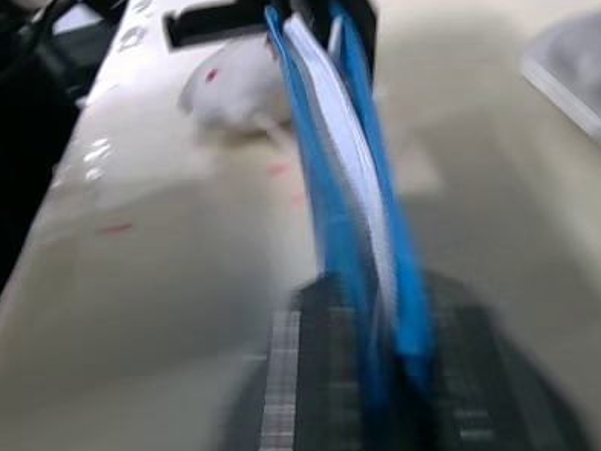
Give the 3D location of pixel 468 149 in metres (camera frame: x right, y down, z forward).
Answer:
(0.073, -0.033, 0.260)

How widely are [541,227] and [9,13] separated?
0.278 m

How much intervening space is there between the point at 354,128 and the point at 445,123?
7.00 inches

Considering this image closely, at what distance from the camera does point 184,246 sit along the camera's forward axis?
25.4 centimetres

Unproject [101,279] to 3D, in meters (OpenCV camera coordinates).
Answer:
(-0.082, 0.023, 0.249)

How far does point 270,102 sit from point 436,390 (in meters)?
0.237

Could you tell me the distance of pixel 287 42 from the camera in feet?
0.530

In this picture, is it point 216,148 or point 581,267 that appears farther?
point 216,148

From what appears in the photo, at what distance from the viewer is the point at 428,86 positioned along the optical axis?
318mm

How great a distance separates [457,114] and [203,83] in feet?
0.424

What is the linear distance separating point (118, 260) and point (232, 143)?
0.096 meters

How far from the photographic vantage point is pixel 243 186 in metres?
0.284

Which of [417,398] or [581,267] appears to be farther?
[581,267]

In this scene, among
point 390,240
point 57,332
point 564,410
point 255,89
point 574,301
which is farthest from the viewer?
point 255,89

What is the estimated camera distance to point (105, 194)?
309 mm

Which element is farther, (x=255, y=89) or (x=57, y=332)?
(x=255, y=89)

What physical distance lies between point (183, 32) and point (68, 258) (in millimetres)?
110

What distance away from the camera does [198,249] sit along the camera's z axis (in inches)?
9.82

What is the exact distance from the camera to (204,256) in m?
0.244

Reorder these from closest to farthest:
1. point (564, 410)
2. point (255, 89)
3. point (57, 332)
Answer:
point (564, 410)
point (57, 332)
point (255, 89)

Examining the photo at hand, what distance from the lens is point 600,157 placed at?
23.4 centimetres

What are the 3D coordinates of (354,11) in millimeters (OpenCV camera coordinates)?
(20, -76, 218)

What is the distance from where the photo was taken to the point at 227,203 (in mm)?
275
